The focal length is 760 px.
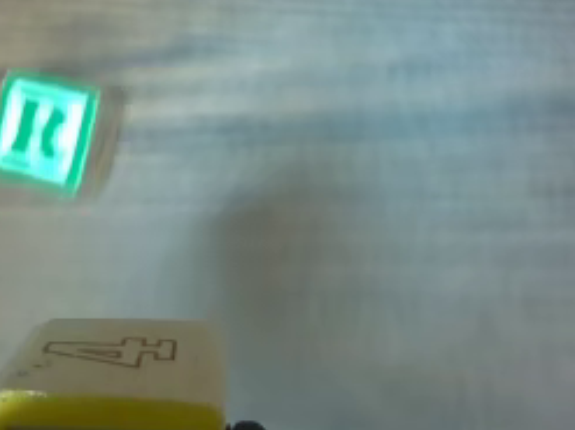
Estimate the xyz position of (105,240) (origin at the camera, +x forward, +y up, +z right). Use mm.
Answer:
(241, -8, -59)

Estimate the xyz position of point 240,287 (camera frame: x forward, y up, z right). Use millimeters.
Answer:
(241, -23, -16)

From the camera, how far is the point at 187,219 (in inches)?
9.45

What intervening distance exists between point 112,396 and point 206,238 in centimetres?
16.0

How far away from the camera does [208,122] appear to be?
0.24m

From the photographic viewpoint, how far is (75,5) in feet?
0.78

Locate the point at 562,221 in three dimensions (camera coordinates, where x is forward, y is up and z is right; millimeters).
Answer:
(239, -2, 77)

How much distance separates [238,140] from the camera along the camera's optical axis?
0.783 feet

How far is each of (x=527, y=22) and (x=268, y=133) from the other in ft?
0.27

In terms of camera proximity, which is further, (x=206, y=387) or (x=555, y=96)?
(x=555, y=96)

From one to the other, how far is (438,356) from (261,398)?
55 mm

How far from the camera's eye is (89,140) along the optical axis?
0.21m

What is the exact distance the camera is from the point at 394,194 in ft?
0.79

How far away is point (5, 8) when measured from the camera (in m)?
0.24

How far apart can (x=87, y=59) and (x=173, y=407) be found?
179 millimetres

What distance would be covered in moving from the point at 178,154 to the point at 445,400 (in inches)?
4.32

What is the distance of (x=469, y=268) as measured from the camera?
0.24 meters

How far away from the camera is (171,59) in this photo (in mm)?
237

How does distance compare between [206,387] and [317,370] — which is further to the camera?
[317,370]

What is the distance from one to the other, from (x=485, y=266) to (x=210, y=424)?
0.562 feet
